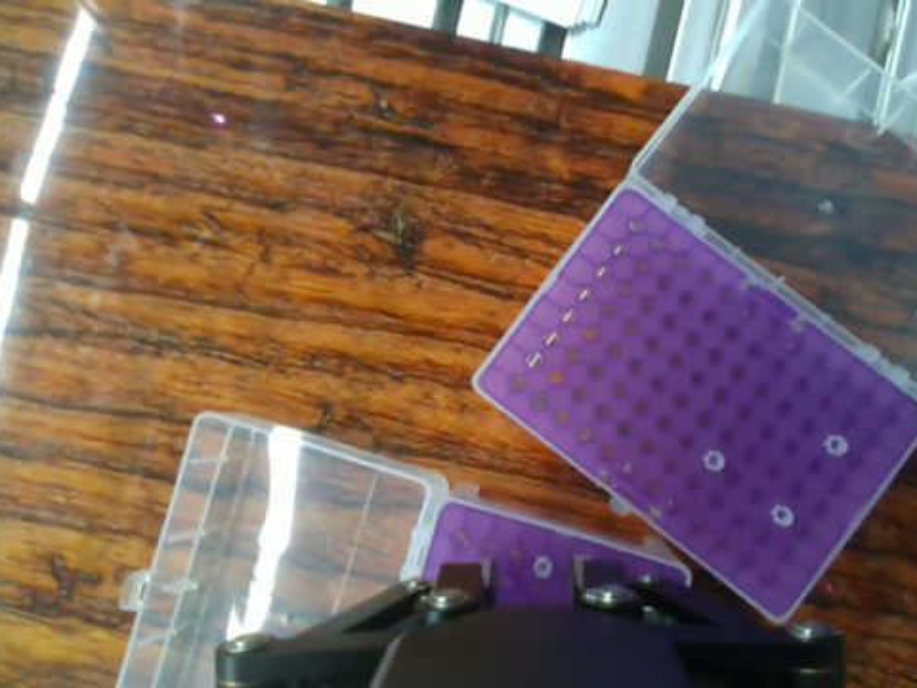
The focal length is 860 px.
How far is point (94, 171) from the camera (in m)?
0.32
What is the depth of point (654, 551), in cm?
28.1
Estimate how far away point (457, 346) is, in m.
0.31
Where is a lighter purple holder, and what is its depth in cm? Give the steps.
Pixel: (690, 390)
Opposite edges: (548, 281), (861, 520)
Span in pixels = sqrt((861 - 548)^2 + (520 - 281)^2) = 394 px
Real span ≈ 12.2 cm
Depth = focal length * real span / span in pixels = 860 * 12.2 / 394 = 26.6 cm
